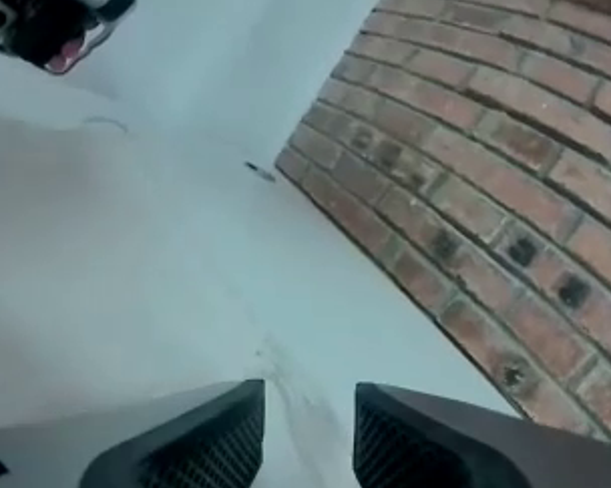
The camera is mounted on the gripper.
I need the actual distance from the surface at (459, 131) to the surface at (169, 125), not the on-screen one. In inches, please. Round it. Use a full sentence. The direct distance between the surface at (459, 131) and the surface at (169, 125) works out to 20in.
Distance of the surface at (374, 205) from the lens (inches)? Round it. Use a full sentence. The surface at (374, 205) sits 19in from the camera.
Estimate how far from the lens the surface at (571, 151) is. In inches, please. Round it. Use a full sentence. The z-distance from the camera to the surface at (571, 151) is 12in.
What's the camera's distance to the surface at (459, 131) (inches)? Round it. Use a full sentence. In camera coordinates, the surface at (459, 131) has a depth of 16in.
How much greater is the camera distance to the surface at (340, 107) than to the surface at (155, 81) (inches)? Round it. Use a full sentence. Along the optical axis, the surface at (340, 107) lies beyond the surface at (155, 81) by 4in.
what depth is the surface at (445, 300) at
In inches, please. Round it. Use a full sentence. The image puts the surface at (445, 300) at a depth of 15in.
